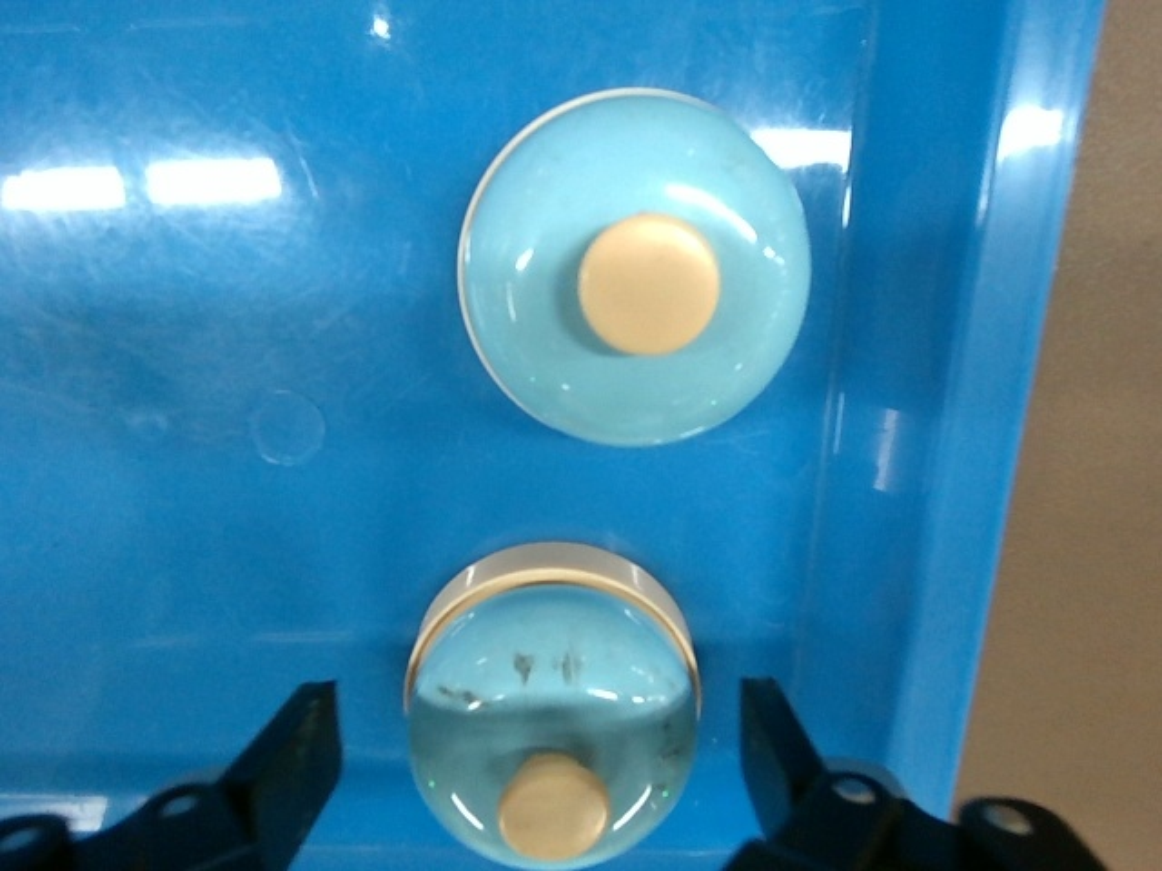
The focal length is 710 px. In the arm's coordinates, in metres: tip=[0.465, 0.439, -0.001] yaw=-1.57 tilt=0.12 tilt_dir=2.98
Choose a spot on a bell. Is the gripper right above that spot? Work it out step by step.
Bell: pixel (554, 717)
Spot straight below the gripper: (538, 694)
Error right in the image ≈ 0.006 m
Error up in the image ≈ 0.020 m (measured parallel to the ground, though from here the point appears below the landing spot)
Image right, in the arm's axes = (cos(yaw), sin(yaw)) = (cos(-1.57), sin(-1.57)) = (0.001, -1.000)
Image up, in the arm's axes = (-sin(yaw), cos(yaw)) = (1.000, 0.001)
Move = error right × image right + error up × image up = 0.006 × (0.001, -1.000) + 0.020 × (1.000, 0.001) = (0.020, -0.006) m
Goal = tip + move = (0.465, 0.439) + (0.020, -0.006) = (0.485, 0.433) m
Distance to move = √(0.020² + (-0.006)²) = 0.021 m
Lined up (within 0.02 m)? 0.021 ≥ 0.02, so no
